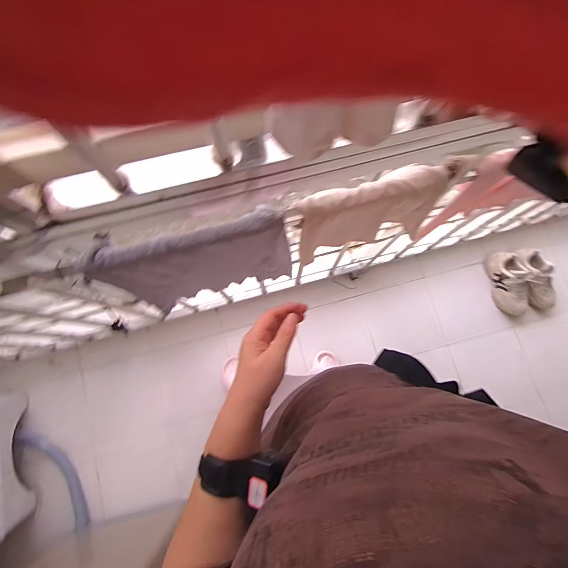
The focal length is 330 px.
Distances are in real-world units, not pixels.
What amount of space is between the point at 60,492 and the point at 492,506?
1.540 metres

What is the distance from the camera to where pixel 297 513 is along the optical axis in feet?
0.736

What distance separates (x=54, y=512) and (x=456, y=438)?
1.546 metres

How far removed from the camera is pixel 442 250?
143.1 centimetres

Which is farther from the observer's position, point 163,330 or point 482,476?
point 163,330

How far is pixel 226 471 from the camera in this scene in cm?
34.8

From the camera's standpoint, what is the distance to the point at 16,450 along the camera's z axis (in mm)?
1233

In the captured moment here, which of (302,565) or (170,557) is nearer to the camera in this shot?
(302,565)

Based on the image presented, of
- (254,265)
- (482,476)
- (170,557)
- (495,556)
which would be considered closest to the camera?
(495,556)

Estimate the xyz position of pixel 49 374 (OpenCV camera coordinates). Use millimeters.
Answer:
(-955, 369, 1347)

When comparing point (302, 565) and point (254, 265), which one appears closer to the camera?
point (302, 565)

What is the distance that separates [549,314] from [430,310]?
0.484 metres

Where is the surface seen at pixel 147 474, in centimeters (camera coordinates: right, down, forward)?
(-56.2, 78.6, 136.3)

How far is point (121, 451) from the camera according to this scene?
1358 mm

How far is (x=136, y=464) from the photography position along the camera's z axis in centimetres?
136.3

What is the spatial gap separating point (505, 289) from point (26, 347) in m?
1.891

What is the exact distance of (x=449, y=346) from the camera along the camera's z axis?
1423 millimetres

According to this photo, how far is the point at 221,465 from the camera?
1.149ft

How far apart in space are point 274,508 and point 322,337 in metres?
1.225

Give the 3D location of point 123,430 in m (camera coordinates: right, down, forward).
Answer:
(-0.667, 0.607, 1.374)

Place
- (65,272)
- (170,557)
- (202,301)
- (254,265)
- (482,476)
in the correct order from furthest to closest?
(202,301) → (254,265) → (65,272) → (170,557) → (482,476)

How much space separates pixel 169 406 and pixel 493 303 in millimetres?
1473

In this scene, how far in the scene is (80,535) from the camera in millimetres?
1162
